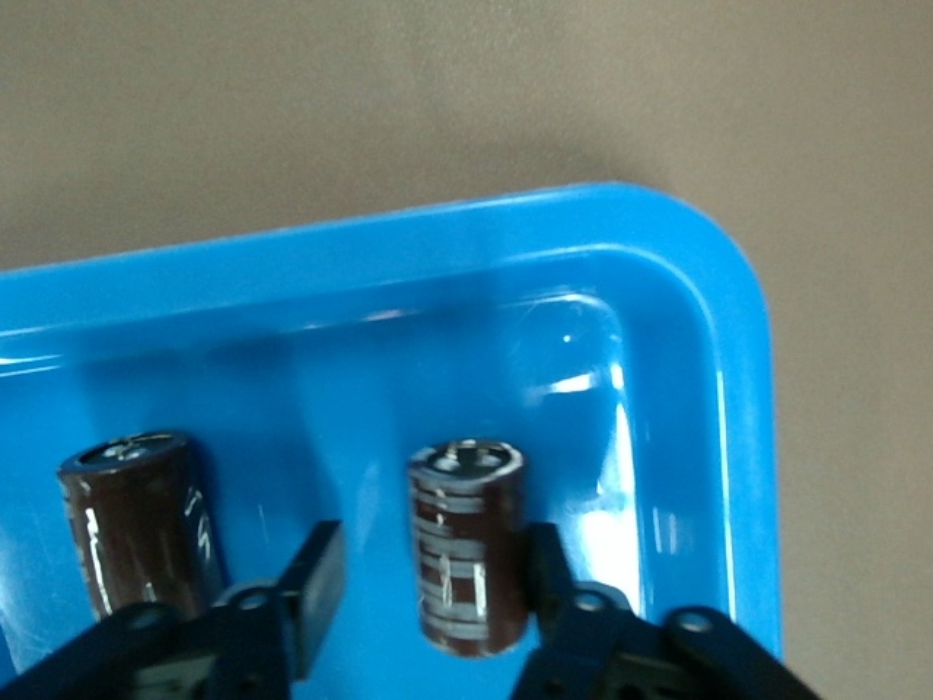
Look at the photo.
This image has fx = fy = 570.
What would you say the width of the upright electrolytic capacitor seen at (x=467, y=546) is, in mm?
27 millimetres
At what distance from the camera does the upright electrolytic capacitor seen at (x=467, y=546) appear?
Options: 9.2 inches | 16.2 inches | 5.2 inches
5.2 inches
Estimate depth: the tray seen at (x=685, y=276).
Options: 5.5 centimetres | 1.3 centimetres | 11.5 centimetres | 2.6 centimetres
11.5 centimetres
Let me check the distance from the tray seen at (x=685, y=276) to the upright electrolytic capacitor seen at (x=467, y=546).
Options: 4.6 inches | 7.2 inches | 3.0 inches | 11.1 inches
3.0 inches
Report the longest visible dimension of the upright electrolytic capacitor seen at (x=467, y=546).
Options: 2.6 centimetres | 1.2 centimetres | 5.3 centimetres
5.3 centimetres
